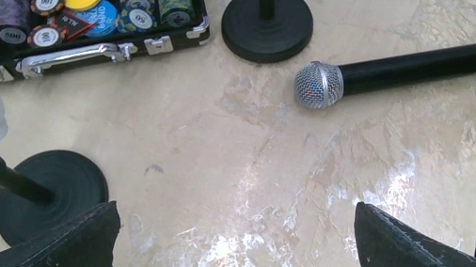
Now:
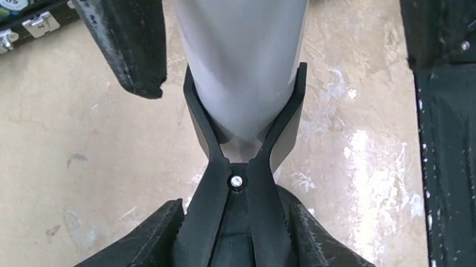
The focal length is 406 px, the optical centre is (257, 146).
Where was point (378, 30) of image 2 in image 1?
[458, 126]
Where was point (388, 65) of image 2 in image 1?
[461, 160]
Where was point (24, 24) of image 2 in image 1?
[146, 42]
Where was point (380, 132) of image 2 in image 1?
[440, 222]
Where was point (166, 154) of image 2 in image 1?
[235, 187]
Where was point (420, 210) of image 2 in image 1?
out of view
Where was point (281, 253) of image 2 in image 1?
on the gripper
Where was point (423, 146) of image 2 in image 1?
out of view
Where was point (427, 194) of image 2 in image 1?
out of view
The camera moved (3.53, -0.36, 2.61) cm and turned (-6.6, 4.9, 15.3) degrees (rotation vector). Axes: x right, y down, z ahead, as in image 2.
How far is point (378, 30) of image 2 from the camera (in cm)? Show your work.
Same point in image 1: (458, 126)
Lens distortion: small
With the camera's turn undone = (458, 126) rotated by (6.6, -4.9, -15.3) degrees = (402, 34)
Shift in x = 402 - 378 = 24 px
Pixels from centre = 402 - 257 = 145 px
Depth = (focal length * move right - pixels from centre * move ahead) / shift = (406 * 3.53 - 145 * 2.61) / 24 = (1433.18 - 378.45) / 24 = 1054.73 / 24 = 43.9 cm
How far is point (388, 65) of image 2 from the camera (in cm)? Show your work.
Same point in image 1: (461, 160)
Lens distortion: small
With the camera's turn undone = (461, 160) rotated by (6.6, -4.9, -15.3) degrees = (412, 66)
Shift in x = 412 - 388 = 24 px
Pixels from centre = 412 - 257 = 155 px
Depth = (focal length * move right - pixels from centre * move ahead) / shift = (406 * 3.53 - 155 * 2.61) / 24 = (1433.18 - 404.55) / 24 = 1028.63 / 24 = 42.9 cm
